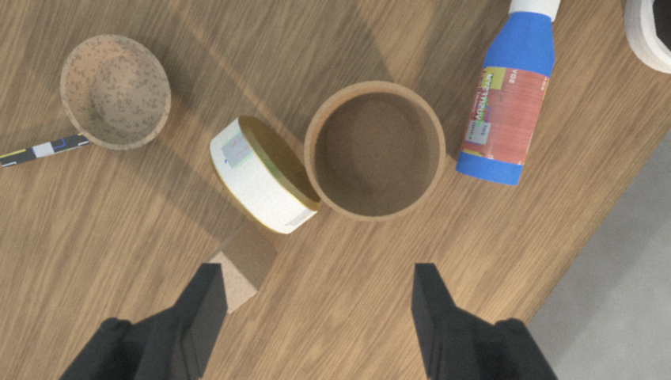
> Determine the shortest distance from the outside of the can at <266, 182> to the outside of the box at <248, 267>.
~31 mm
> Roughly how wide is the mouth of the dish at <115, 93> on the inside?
~76 mm
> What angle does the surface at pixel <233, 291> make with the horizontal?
~0°
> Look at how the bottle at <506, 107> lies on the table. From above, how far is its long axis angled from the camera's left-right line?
~79°
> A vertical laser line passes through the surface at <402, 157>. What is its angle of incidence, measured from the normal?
~0°
